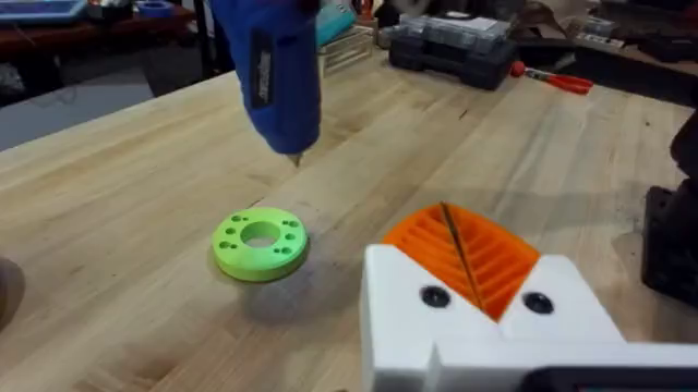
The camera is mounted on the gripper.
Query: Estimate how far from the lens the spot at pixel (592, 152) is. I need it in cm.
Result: 60.4 cm
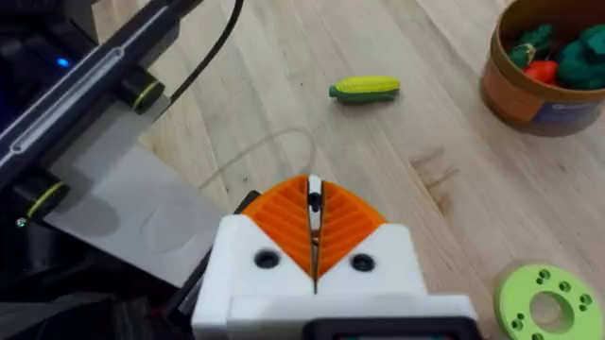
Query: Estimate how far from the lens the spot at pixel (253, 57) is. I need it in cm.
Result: 54.1 cm
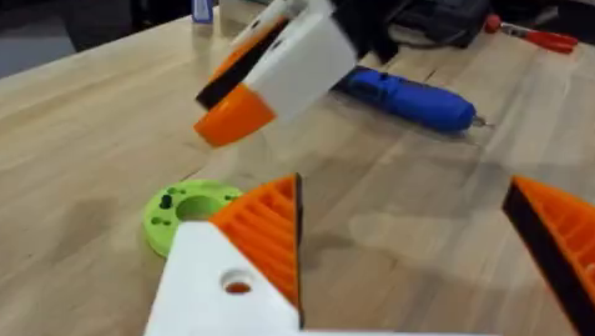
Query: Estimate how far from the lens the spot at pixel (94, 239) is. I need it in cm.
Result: 37.6 cm
